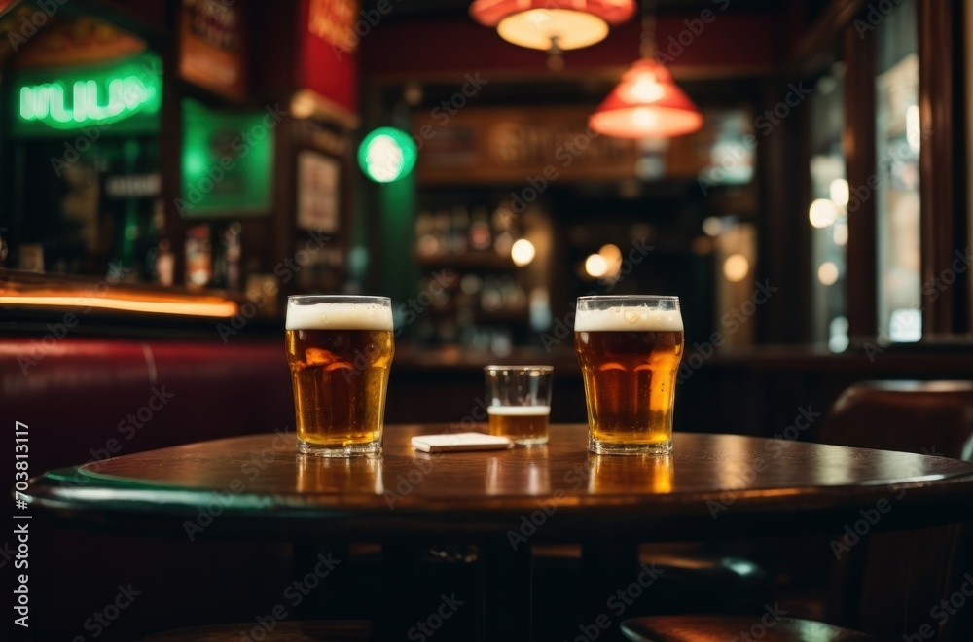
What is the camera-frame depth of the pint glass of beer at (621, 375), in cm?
133.6
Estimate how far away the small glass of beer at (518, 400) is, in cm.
154.6
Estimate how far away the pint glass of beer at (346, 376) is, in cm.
131.6
